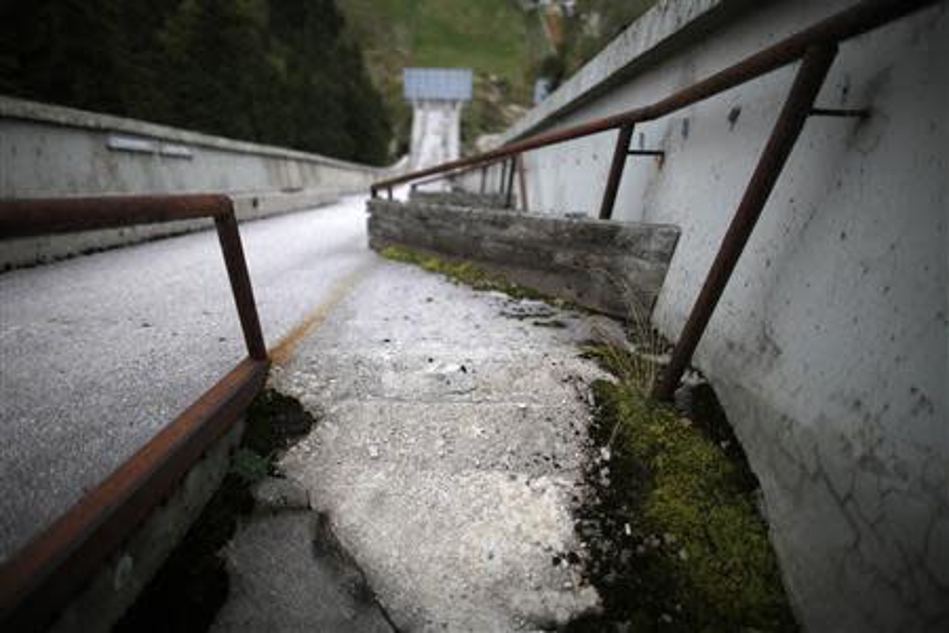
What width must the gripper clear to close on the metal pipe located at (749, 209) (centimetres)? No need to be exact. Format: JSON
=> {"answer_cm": 5}
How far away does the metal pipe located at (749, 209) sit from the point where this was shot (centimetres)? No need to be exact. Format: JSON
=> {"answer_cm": 118}
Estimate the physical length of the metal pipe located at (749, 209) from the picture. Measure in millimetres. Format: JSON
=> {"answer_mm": 850}
